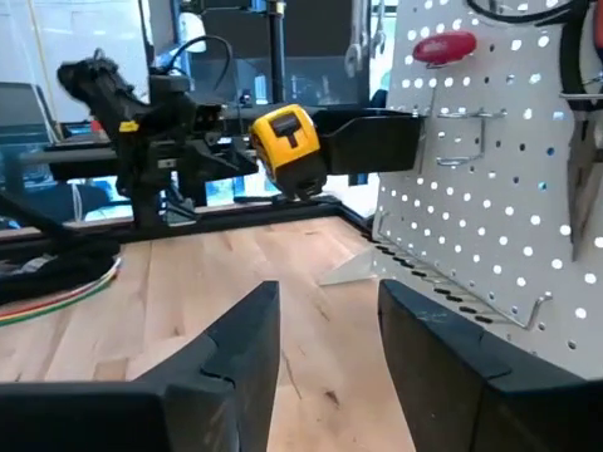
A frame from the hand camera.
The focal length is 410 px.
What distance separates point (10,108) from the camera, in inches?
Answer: 84.0 inches
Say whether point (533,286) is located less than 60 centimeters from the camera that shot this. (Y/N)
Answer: Y
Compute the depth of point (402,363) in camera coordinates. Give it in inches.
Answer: 3.5 inches
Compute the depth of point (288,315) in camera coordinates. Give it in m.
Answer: 0.470 meters
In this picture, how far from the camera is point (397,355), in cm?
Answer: 9.2 centimeters
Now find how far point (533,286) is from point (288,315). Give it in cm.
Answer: 25.6 centimeters
